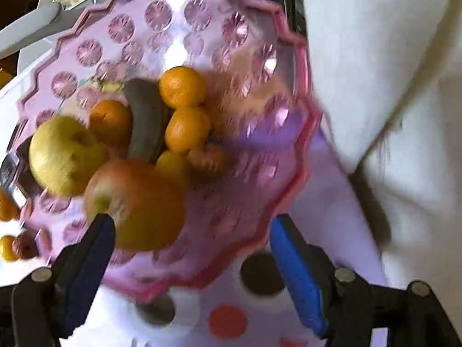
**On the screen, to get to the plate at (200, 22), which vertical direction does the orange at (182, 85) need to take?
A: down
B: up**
B

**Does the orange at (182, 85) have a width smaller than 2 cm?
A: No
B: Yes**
A

